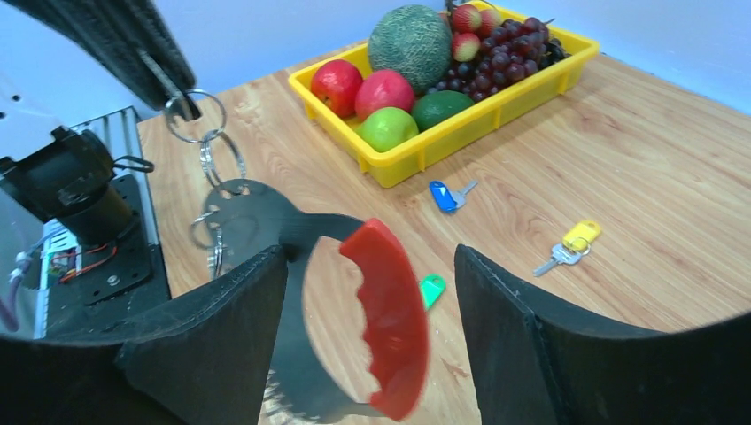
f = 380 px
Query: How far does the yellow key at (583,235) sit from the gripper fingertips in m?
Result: 0.320m.
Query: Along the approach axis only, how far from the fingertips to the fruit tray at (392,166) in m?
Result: 0.234m.
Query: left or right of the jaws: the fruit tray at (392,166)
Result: Right.
